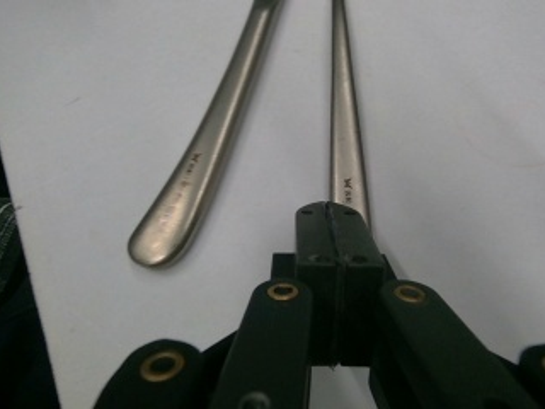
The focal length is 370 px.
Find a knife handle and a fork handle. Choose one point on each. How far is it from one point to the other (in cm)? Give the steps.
Knife handle: at (200, 161), depth: about 12.0 cm
Fork handle: at (346, 128), depth: about 12.4 cm
Difference in the image plane: about 5.0 cm
Depth difference = 12.4 - 12.0 = 0.4 cm
Distance = sqrt(difference in the image plane^2 + depth difference^2) = sqrt(5.0^2 + 0.4^2) = 5.0 cm
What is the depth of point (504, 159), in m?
0.116
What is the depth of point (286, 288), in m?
0.067
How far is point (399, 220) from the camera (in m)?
0.113
